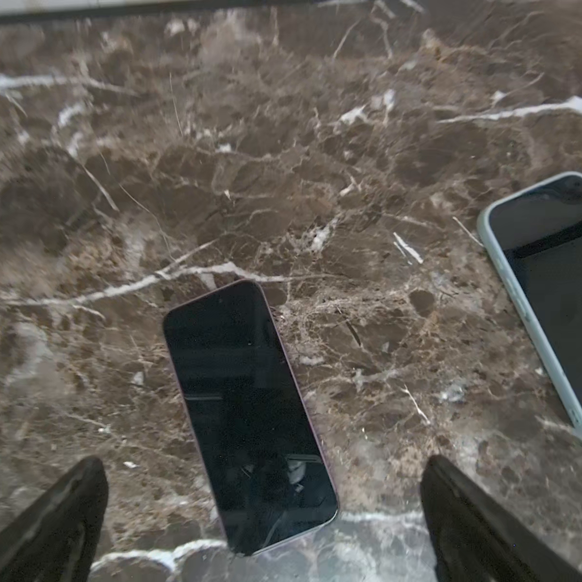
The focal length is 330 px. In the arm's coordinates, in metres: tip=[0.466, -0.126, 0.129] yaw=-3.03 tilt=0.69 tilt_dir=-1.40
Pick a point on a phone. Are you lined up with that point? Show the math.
Phone: pixel (248, 415)
Spot straight below the gripper: (268, 418)
Gap right in the image ~ -0.013 m
Gap up in the image ~ 0.002 m
Image right, in the arm's axes = (cos(yaw), sin(yaw)) = (cos(-3.03), sin(-3.03)) = (-0.994, -0.111)
Image up, in the arm's axes = (-sin(yaw), cos(yaw)) = (0.111, -0.994)
Move = gap right * image right + gap up * image up = -0.013 * (-0.994, -0.111) + 0.002 * (0.111, -0.994) = (0.013, -0.001) m
Goal = tip + move = (0.466, -0.126) + (0.013, -0.001) = (0.479, -0.127) m
Length of the move = sqrt(0.013**2 + (-0.001)**2) = 0.013 m
Lined up (within 0.02 m)? 0.013 < 0.02, so yes
